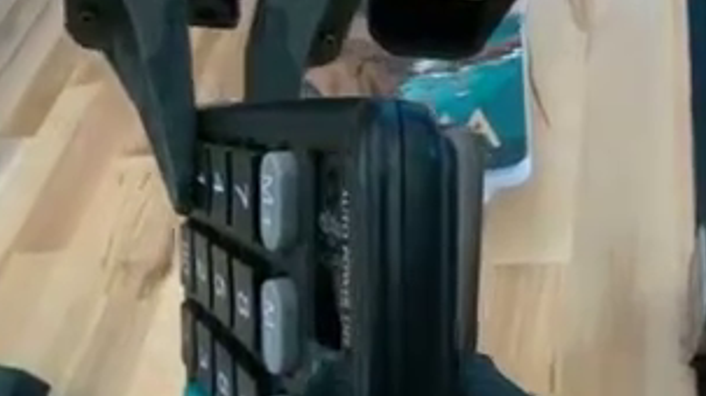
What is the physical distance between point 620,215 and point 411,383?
1.054 feet

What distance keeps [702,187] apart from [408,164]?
33.4 centimetres

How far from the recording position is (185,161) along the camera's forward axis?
18.8 cm

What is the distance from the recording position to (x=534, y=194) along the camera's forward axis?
0.396 metres

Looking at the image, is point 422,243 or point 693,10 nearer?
point 422,243

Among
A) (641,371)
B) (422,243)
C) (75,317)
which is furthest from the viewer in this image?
(75,317)

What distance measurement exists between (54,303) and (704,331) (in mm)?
354

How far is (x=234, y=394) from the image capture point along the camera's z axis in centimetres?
14.2

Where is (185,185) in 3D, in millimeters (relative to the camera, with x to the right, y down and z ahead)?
(-42, -3, 186)

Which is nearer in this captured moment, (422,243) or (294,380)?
(422,243)

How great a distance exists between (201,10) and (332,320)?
163mm

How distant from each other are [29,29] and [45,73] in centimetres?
8.8

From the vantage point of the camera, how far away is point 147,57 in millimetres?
192

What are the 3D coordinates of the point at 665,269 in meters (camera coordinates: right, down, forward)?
(0.141, 0.033, 0.347)

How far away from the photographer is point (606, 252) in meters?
0.362

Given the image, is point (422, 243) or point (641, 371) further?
point (641, 371)

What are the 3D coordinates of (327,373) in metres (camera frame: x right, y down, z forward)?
(-0.003, 0.022, 0.094)

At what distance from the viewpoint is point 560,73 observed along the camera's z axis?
44.8 cm

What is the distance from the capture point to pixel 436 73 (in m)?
0.419

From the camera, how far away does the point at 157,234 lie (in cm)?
46.0

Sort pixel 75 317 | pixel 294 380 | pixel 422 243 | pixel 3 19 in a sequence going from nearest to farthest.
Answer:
pixel 422 243 → pixel 294 380 → pixel 75 317 → pixel 3 19

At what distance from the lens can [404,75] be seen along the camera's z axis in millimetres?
428

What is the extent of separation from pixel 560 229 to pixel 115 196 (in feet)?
0.938
